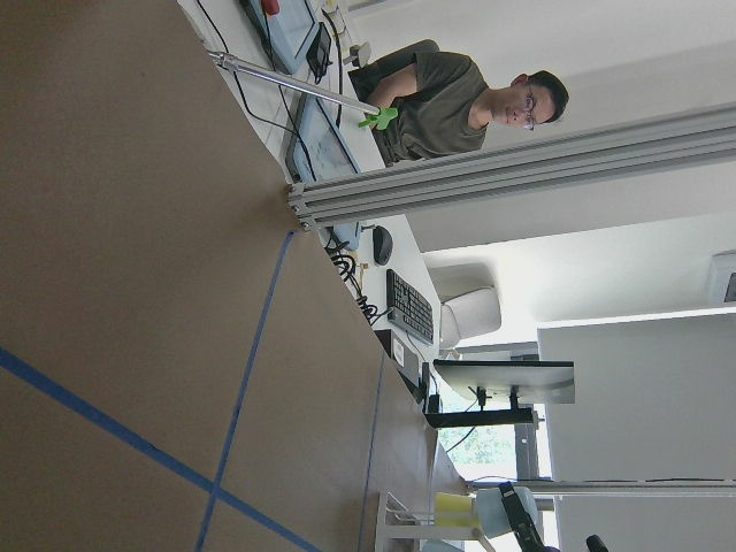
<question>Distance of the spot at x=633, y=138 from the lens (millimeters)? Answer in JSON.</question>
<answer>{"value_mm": 580}</answer>
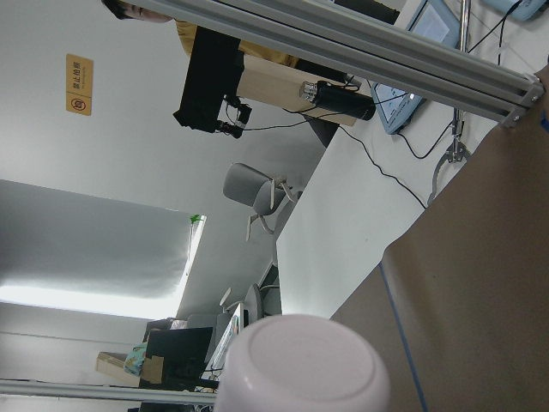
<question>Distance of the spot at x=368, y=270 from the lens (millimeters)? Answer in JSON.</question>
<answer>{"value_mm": 1045}</answer>
